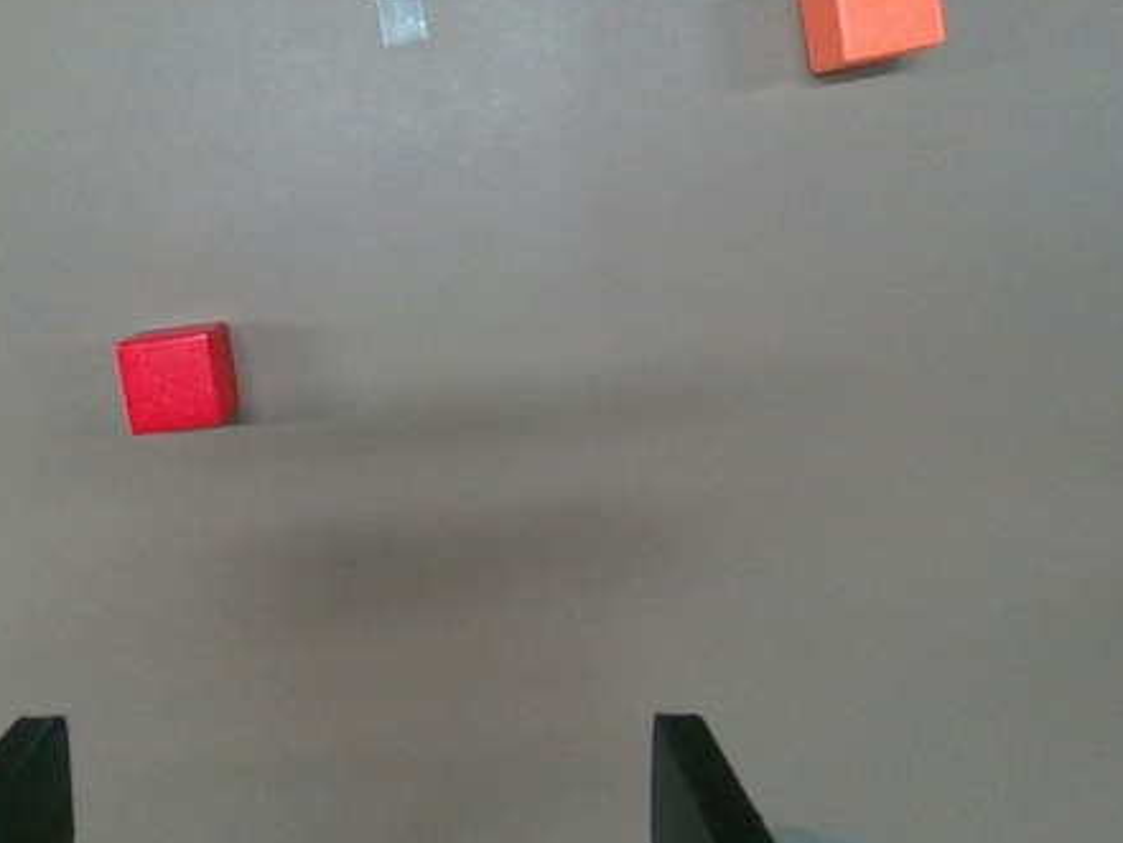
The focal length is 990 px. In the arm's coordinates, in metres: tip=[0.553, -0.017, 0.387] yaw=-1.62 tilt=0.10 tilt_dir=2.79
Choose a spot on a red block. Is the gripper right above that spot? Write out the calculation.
Red block: at (176, 383)
Where the gripper would land: (428, 347)
Gap right in the picture: about -0.125 m
Gap up in the picture: about -0.008 m
Picture right, in the arm's axes = (cos(yaw), sin(yaw)) = (cos(-1.62), sin(-1.62)) = (-0.049, -0.999)
Picture up, in the arm's axes = (-sin(yaw), cos(yaw)) = (0.999, -0.049)
Move = gap right * picture right + gap up * picture up = -0.125 * (-0.049, -0.999) + (-0.008) * (0.999, -0.049) = (-0.002, 0.125) m
Target = tip + move = (0.553, -0.017) + (-0.002, 0.125) = (0.551, 0.108) m
Distance to move = sqrt((-0.002)^2 + 0.125^2) = 0.125 m
Lined up (within 0.02 m)? 0.125 >= 0.02, so no
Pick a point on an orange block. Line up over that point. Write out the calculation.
Orange block: at (874, 6)
Where the gripper would land: (428, 347)
Gap right in the picture: about 0.220 m
Gap up in the picture: about 0.169 m
Picture right, in the arm's axes = (cos(yaw), sin(yaw)) = (cos(-1.62), sin(-1.62)) = (-0.049, -0.999)
Picture up, in the arm's axes = (-sin(yaw), cos(yaw)) = (0.999, -0.049)
Move = gap right * picture right + gap up * picture up = 0.220 * (-0.049, -0.999) + 0.169 * (0.999, -0.049) = (0.158, -0.228) m
Target = tip + move = (0.553, -0.017) + (0.158, -0.228) = (0.711, -0.245) m
Distance to move = sqrt(0.158^2 + (-0.228)^2) = 0.277 m
Already lined up (within 0.02 m)? 0.277 >= 0.02, so no
